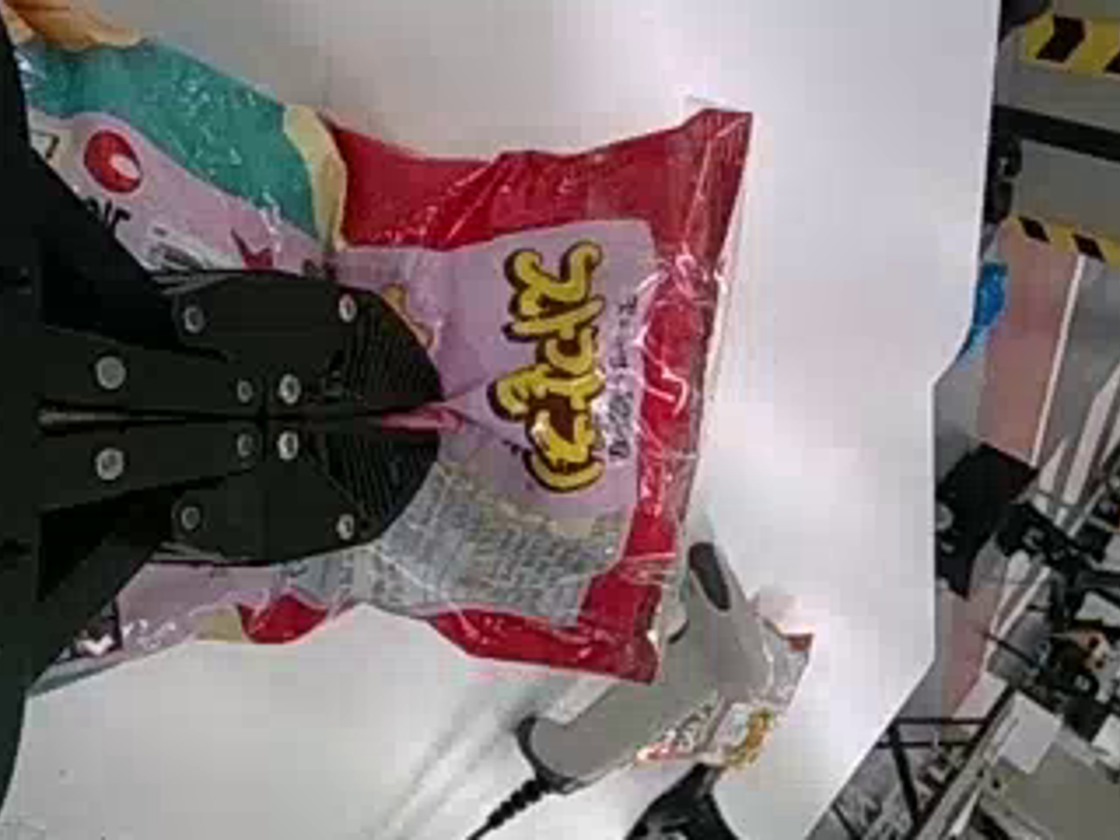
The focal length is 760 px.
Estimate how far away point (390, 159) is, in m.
0.229
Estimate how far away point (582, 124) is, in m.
0.273
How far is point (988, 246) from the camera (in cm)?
248.9
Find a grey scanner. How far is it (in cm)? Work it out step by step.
Location: (715, 663)
Edges: (561, 789), (743, 599)
Size in the image = √((743 − 561)² + (789 − 599)²) = 263 px
Physical size ≈ 14.6 cm
Distance = focal length × physical size ÷ size in the image = 760 × 14.6 ÷ 263 = 42.2 cm
